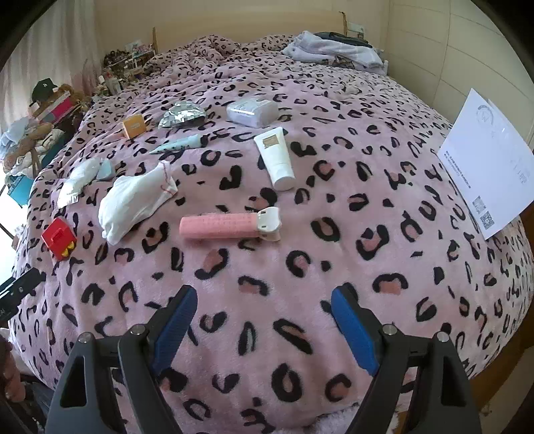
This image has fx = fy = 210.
- A robot computes the horizontal offset from the white tube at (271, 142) to the foil pouch in image pixels, with x increasing rightward. Is that offset positive or negative?
- Negative.
- If a vertical line swept across the image from right to left, which would it hit last: the white tube or the foil pouch?
- The foil pouch.
- To group a napkin with the orange box at (134, 125), which side of the photo, left or right, should it be placed on?
- Left.
- If you ran a tape measure from the lens to each object, which of the pink hair roller or the foil pouch would give the smaller reading?
- The pink hair roller.
- With one ping from a sonar on the camera, would it pick up the echo off the pink hair roller after the one off the foil pouch?
- No.
